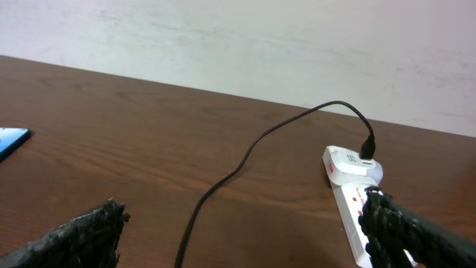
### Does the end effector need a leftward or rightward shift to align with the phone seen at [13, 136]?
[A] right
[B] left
[B]

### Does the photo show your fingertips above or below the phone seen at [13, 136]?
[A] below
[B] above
[A]

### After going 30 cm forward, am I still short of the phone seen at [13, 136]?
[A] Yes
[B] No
[B]

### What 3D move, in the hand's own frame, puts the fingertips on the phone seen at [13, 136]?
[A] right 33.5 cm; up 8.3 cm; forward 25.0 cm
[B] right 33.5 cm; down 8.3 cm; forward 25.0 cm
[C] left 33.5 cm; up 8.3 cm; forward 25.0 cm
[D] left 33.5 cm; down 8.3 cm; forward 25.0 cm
[D]

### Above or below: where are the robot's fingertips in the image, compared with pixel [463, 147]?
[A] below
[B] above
[A]

